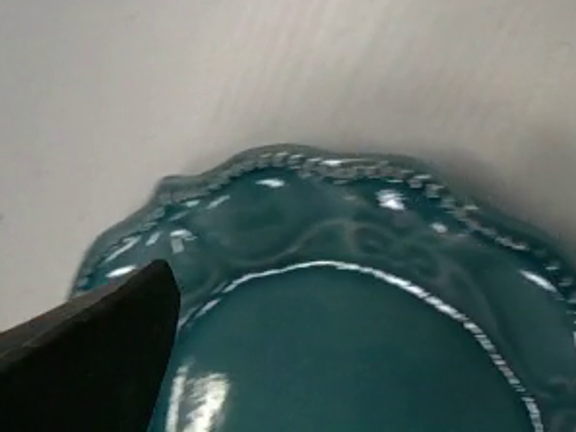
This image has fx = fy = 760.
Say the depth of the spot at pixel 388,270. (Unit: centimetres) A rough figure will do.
Close to 21 centimetres.
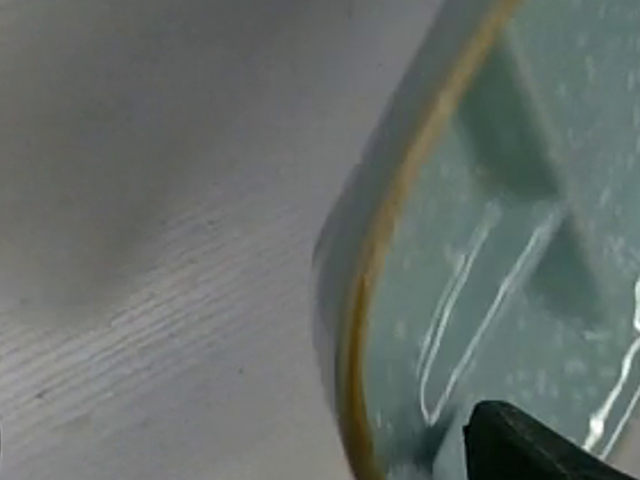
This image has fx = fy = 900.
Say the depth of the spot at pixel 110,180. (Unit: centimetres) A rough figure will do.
Close to 28 centimetres.
